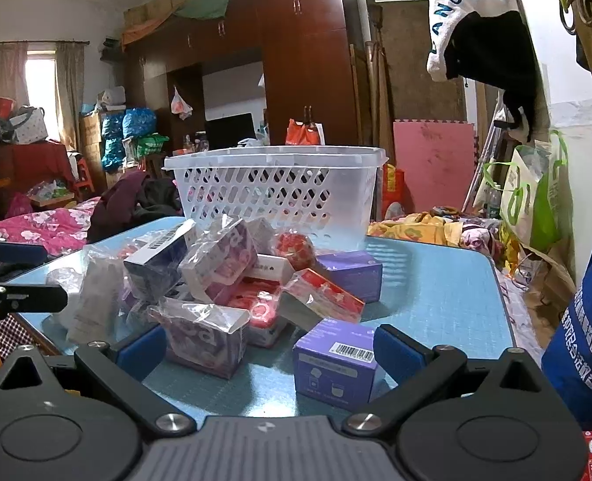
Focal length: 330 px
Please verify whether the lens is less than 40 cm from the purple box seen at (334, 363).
yes

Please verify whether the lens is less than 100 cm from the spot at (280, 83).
no

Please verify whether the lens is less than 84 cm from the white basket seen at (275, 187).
yes

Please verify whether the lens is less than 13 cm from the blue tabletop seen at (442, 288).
no

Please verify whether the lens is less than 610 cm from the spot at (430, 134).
yes

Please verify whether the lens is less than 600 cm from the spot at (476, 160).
yes

